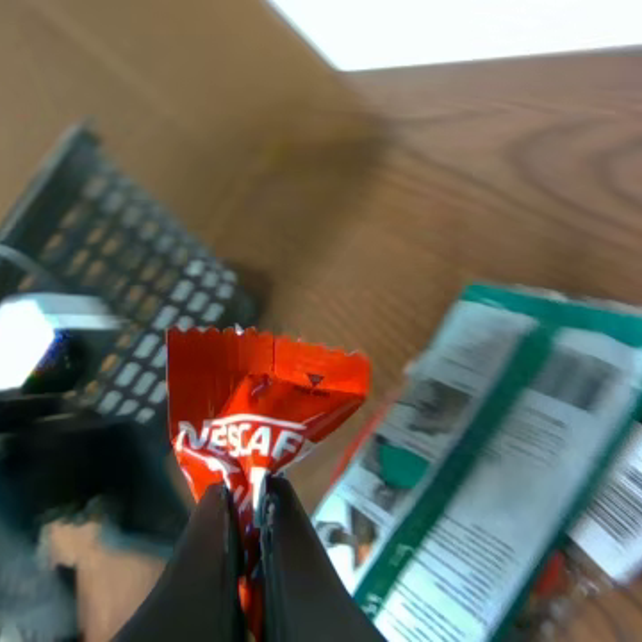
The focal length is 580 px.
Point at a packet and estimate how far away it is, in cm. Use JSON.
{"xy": [448, 509], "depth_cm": 31.2}
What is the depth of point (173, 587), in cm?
6.1
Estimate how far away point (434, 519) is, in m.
0.314
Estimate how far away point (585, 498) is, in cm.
27.8
